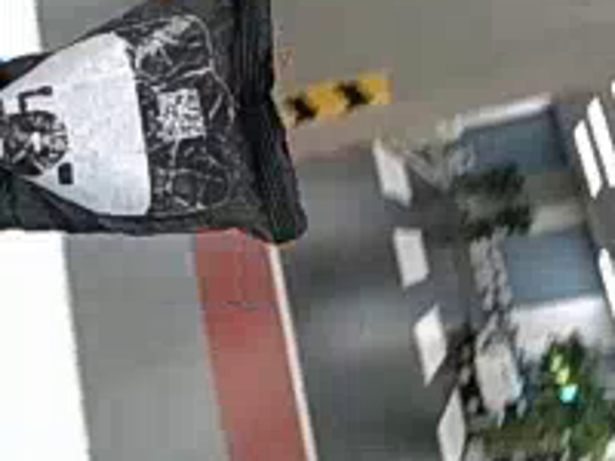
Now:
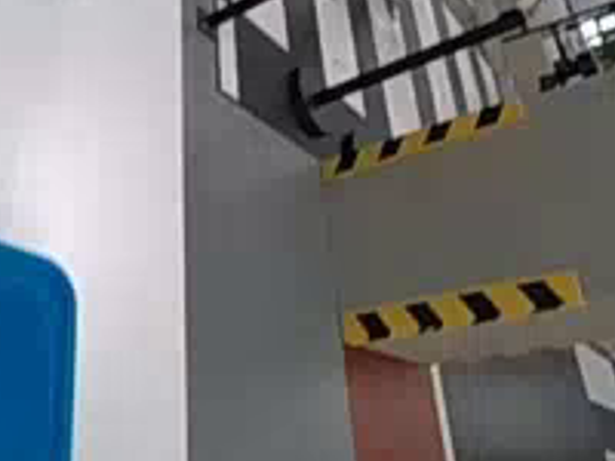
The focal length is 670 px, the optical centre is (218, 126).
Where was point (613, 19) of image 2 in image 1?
out of view
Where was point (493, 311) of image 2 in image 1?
[313, 110]
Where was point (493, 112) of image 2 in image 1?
out of view
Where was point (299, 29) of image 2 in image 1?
out of view
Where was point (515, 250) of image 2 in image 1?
[331, 55]
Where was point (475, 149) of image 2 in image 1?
out of view
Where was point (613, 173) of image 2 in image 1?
out of view
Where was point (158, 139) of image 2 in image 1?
out of view
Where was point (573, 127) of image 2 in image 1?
out of view
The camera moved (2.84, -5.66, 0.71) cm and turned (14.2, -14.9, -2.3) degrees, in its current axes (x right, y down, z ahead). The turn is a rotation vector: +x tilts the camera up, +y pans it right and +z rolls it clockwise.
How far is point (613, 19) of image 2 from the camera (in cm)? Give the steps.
In image 1: out of view, so can't triangulate
Estimated depth: about 665.3 cm
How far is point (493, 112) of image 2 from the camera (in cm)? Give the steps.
In image 1: out of view, so can't triangulate
Estimated depth: about 233.0 cm
